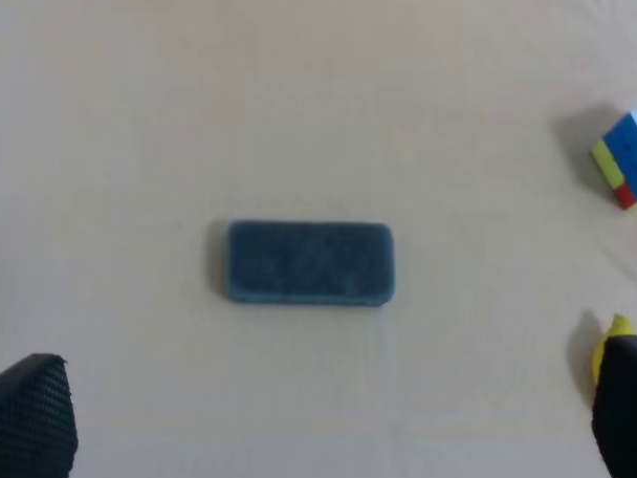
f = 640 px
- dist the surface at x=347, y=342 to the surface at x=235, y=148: 16.1 cm.
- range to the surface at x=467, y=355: 44.0 cm.
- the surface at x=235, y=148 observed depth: 46.6 cm.
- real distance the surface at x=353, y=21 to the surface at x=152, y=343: 29.0 cm.
